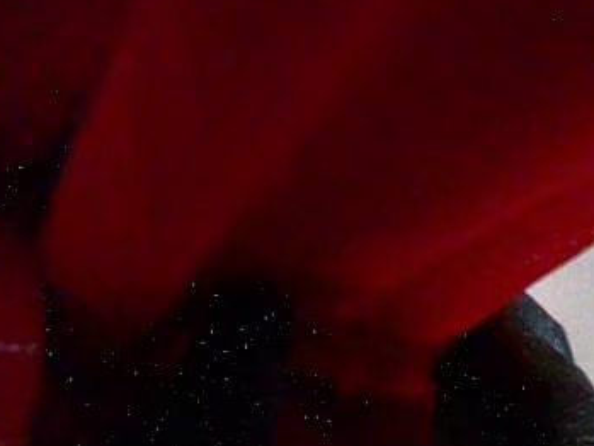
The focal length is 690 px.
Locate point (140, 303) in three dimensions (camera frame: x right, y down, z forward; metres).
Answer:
(-0.018, 0.009, 0.078)

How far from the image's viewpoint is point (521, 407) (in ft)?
0.213

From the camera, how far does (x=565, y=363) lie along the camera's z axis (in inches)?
2.79

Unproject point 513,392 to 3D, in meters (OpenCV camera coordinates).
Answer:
(0.021, 0.017, 0.067)

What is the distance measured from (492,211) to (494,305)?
0.015 m

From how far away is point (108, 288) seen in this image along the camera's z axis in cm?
7.6

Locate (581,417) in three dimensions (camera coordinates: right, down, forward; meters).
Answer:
(0.026, 0.018, 0.063)

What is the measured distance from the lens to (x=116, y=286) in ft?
0.248

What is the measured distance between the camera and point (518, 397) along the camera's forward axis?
0.066 m

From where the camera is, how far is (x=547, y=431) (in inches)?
2.45

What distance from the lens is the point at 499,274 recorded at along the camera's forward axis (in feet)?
0.222

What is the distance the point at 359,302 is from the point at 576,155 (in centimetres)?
3.0

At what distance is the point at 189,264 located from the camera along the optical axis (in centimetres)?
7.7

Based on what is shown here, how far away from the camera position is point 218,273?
0.076 meters
